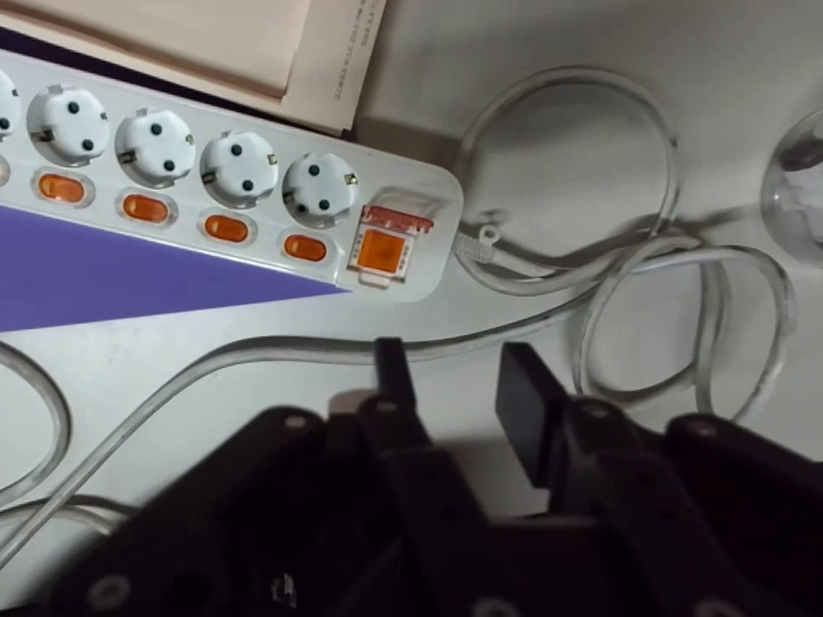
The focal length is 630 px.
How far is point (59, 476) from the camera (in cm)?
40.1
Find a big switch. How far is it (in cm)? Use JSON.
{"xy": [381, 251], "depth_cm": 33.4}
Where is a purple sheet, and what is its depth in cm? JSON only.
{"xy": [47, 258], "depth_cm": 36.3}
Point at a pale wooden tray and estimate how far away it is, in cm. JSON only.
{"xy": [339, 68], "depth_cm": 31.5}
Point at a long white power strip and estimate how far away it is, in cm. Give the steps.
Position in the image: (105, 199)
Edges: (112, 231), (149, 91)
Size in the image = √((149 − 112)² + (231 − 91)²) = 145 px
True size ≈ 7.3 cm
Depth = focal length × true size ÷ size in the image = 630 × 7.3 ÷ 145 = 31.7 cm
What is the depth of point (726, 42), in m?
0.354
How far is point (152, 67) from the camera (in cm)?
31.1
